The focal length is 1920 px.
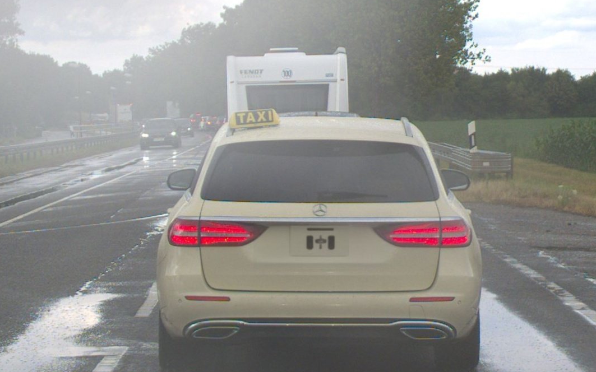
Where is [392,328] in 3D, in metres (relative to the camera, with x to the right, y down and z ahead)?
(0.49, 0.73, 9.99)

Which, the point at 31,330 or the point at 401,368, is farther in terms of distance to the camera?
the point at 31,330

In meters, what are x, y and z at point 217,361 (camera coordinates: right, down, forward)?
(-0.42, 0.91, 9.99)

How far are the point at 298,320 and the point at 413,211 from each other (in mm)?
825

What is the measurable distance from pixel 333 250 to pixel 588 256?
1041cm

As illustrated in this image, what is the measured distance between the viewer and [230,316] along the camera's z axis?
1002 centimetres

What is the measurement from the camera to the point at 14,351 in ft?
41.4

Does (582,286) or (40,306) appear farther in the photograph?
(582,286)

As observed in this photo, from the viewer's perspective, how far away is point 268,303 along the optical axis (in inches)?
396

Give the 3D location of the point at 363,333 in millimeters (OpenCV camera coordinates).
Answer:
(338, 760, 9970)

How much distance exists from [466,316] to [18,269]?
9630mm

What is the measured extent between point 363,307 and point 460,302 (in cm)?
50

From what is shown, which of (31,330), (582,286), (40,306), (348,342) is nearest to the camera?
(348,342)

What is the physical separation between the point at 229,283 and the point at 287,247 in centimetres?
37

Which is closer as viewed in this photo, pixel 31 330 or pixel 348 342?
pixel 348 342

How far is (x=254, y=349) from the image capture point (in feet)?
32.9

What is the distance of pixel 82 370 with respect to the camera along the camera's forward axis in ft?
38.1

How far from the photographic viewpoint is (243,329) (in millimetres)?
10022

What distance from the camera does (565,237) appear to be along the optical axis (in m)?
23.3

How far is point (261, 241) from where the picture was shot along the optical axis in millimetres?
10113

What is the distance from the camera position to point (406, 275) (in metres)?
10.0

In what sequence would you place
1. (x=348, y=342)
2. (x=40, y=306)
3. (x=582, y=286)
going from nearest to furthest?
(x=348, y=342), (x=40, y=306), (x=582, y=286)

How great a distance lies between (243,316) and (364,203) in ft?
2.84
